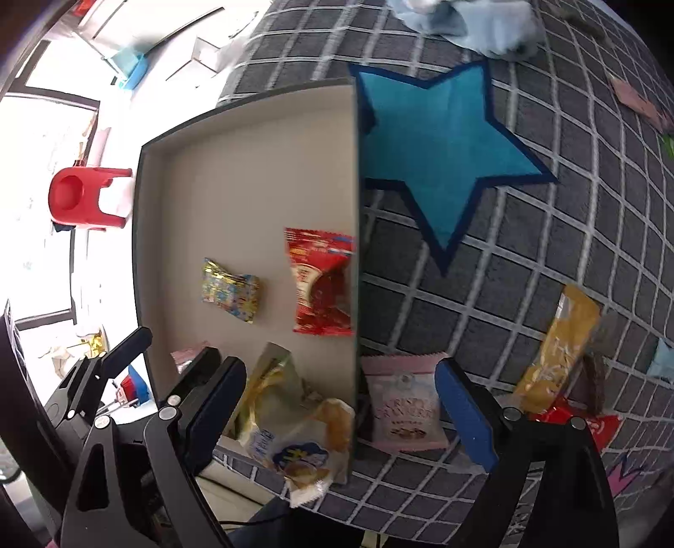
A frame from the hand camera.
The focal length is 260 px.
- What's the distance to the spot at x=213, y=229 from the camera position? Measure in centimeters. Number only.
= 21.1
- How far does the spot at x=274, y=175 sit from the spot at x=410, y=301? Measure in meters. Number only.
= 0.139
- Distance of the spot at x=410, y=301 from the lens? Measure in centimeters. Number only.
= 16.9
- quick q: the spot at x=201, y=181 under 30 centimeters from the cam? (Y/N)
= Y
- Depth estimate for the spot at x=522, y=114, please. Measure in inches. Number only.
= 4.9
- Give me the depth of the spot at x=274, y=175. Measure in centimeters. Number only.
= 18.7
